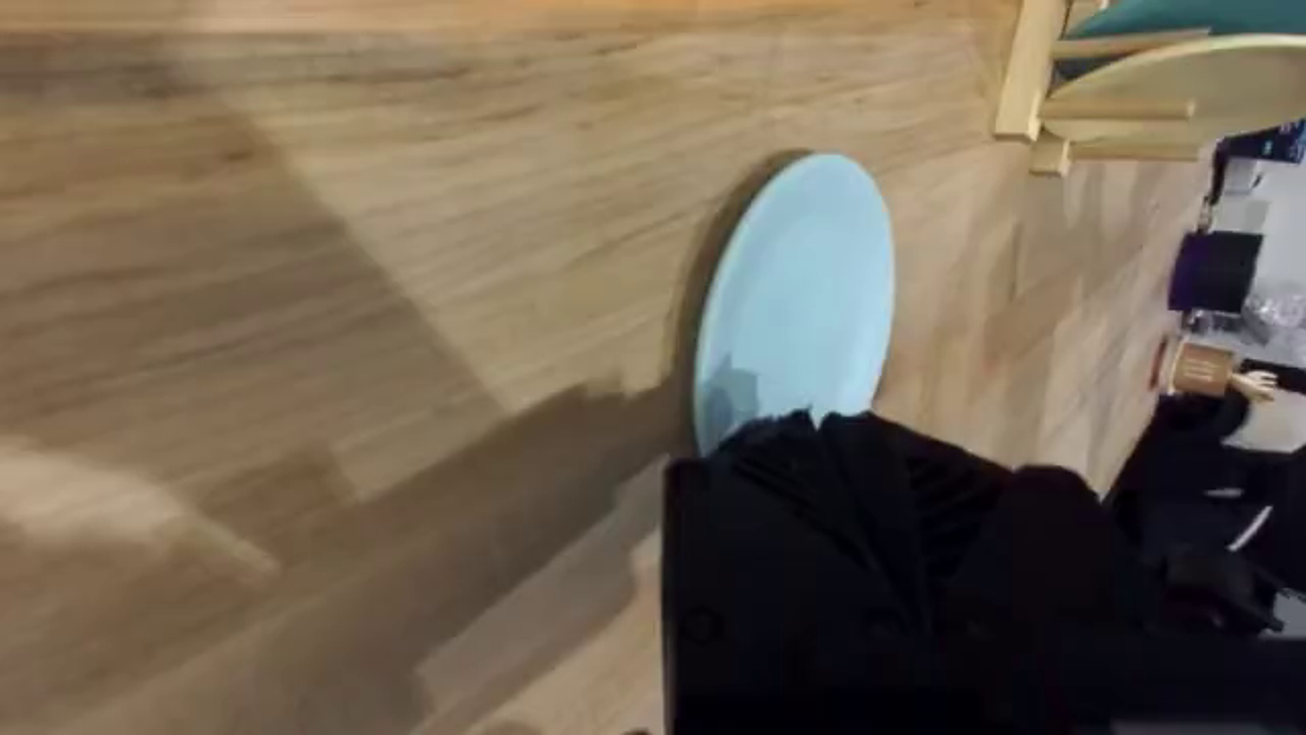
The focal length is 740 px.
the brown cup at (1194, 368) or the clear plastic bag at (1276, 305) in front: the brown cup
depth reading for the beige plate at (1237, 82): 30.0 centimetres
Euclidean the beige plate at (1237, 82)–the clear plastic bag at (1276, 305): 253.9 centimetres
